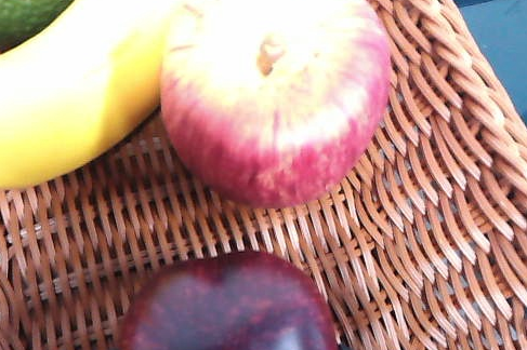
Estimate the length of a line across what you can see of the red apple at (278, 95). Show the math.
True size ≈ 6.3 cm
Edge pixels: (161, 95), (387, 95)
Size in the image = 387 - 161 = 226 px
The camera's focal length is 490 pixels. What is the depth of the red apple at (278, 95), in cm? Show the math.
Depth = focal length * true size / size in the image = 490 * 6.3 / 226 = 13.7 cm
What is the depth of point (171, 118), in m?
0.142
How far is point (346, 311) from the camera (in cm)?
17.9
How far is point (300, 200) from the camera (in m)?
0.146
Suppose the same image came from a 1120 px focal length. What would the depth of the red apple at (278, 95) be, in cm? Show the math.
Depth = focal length * true size / size in the image = 1120 * 6.3 / 226 = 31.2 cm
